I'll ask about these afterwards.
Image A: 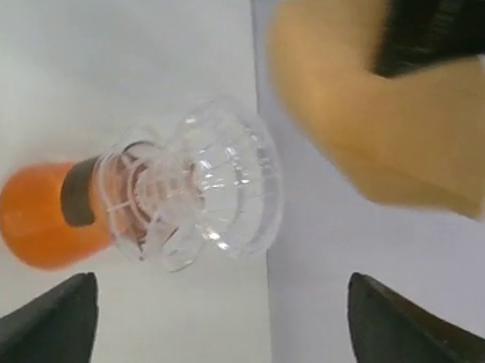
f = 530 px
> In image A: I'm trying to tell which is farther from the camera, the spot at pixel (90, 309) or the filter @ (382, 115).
the filter @ (382, 115)
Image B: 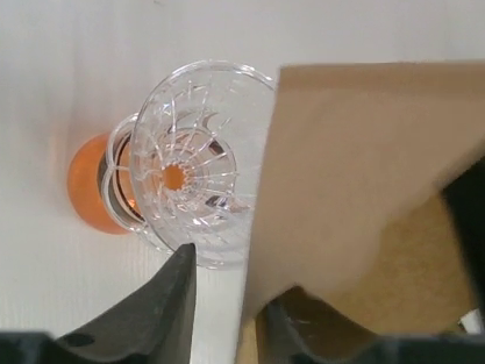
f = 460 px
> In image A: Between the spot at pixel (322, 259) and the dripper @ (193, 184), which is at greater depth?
the spot at pixel (322, 259)
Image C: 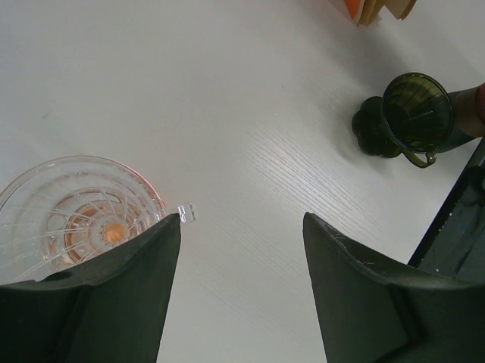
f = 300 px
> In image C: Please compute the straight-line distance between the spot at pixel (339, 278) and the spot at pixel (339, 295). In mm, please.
about 5 mm
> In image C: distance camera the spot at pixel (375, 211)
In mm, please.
about 441 mm
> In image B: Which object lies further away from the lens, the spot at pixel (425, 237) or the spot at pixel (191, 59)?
the spot at pixel (191, 59)
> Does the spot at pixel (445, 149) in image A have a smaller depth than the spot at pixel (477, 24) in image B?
yes
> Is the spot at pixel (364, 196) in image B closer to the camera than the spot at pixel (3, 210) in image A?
yes
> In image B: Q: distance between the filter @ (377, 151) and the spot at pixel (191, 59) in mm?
about 356 mm
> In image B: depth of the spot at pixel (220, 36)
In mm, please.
about 467 mm
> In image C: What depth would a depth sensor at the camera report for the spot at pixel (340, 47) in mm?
about 450 mm
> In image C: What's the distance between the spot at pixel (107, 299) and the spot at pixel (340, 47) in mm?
about 482 mm
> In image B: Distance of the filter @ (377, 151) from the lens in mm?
about 122 mm
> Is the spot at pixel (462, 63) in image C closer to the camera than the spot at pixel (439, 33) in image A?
no
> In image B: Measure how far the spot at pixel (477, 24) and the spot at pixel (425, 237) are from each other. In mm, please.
about 666 mm
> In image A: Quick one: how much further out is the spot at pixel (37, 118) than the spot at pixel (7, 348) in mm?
about 370 mm
